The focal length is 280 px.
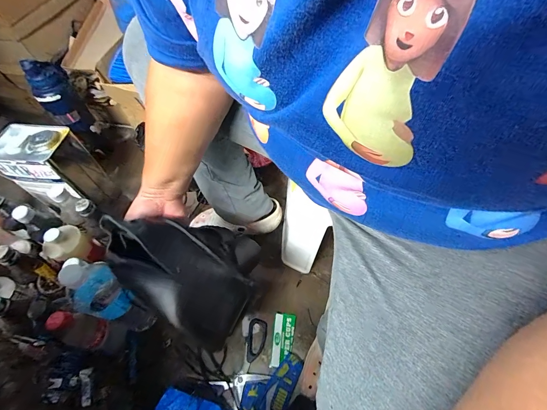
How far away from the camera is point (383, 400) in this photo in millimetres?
167

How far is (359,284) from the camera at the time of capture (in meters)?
0.236

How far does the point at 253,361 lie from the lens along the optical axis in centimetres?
55.7

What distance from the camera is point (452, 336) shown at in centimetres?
16.8

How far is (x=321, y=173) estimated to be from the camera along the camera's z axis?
214mm

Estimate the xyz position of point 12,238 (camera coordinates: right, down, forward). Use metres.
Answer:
(-0.605, 0.078, 0.654)

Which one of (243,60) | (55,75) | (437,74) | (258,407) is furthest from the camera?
(55,75)

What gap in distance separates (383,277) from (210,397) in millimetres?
471

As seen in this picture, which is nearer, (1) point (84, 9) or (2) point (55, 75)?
(2) point (55, 75)

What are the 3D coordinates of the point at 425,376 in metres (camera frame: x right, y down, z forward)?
(0.087, 0.098, 0.161)

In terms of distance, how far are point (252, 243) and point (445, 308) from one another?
0.397 meters

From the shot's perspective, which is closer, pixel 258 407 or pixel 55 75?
pixel 258 407

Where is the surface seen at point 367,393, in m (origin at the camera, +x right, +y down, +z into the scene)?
(0.059, 0.118, 0.177)

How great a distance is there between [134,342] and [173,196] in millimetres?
346

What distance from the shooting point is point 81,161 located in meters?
0.705

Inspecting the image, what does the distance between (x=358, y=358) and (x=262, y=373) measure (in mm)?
419

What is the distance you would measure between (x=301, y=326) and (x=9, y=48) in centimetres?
102.1

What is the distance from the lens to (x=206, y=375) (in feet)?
1.800

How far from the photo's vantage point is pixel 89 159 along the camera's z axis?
0.732 metres

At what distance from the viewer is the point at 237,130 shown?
0.420 m

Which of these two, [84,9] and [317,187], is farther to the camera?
[84,9]

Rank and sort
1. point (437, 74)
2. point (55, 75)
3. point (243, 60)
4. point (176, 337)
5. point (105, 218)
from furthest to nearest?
1. point (55, 75)
2. point (176, 337)
3. point (105, 218)
4. point (243, 60)
5. point (437, 74)

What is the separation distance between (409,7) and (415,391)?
190 mm
